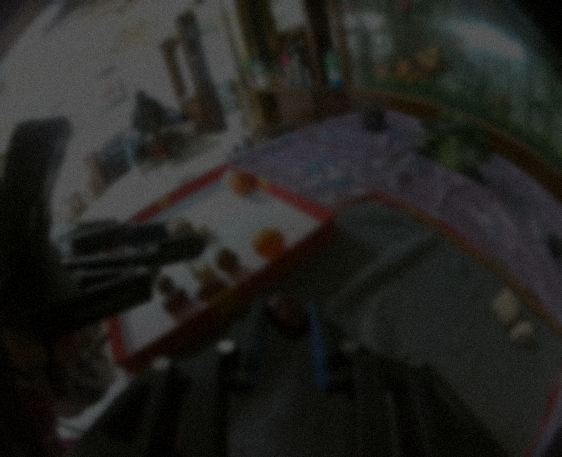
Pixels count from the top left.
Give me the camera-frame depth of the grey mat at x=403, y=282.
187 millimetres
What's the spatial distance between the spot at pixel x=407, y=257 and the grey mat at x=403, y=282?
29 millimetres
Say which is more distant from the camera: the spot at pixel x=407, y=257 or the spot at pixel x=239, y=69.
the spot at pixel x=239, y=69
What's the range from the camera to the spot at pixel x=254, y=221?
275 millimetres
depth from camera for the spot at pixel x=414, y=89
828 millimetres
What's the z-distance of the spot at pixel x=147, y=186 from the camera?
2385 millimetres
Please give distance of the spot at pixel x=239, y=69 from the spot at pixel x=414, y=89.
1661 millimetres
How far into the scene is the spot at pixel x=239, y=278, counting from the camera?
213 millimetres
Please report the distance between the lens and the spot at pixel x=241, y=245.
246 millimetres
